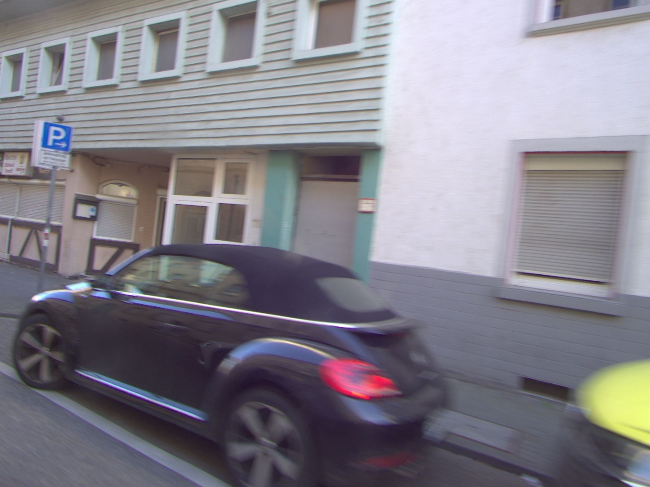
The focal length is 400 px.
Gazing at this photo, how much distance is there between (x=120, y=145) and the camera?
8.58 meters

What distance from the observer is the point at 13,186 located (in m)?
11.2

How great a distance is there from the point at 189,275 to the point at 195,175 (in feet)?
70.6

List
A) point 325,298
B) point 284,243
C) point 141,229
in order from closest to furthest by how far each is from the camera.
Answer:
point 325,298 → point 284,243 → point 141,229

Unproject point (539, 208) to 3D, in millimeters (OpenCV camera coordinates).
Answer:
(2690, -423, 4922)

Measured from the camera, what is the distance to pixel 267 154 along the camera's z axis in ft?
22.9

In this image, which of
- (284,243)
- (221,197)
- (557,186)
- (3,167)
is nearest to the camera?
(557,186)

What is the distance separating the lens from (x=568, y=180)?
476 centimetres

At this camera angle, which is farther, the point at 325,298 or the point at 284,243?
the point at 284,243

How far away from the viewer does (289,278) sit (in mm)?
2781

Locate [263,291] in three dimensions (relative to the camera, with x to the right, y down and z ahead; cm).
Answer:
(-42, 32, 275)

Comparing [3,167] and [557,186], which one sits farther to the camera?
[3,167]

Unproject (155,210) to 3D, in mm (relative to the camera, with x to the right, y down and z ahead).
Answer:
(-4324, -792, 10465)

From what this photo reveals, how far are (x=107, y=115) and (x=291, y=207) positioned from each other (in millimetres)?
5025

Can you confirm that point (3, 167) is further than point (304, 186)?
Yes

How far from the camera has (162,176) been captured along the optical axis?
10.5 metres

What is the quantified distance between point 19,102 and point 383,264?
35.0 feet

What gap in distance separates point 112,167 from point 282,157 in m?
5.77

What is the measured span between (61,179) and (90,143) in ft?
5.81

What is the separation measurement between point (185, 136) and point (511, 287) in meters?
6.16

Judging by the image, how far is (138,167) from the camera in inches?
408

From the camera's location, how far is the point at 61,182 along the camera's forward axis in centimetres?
1029

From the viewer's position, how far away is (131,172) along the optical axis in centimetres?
1035
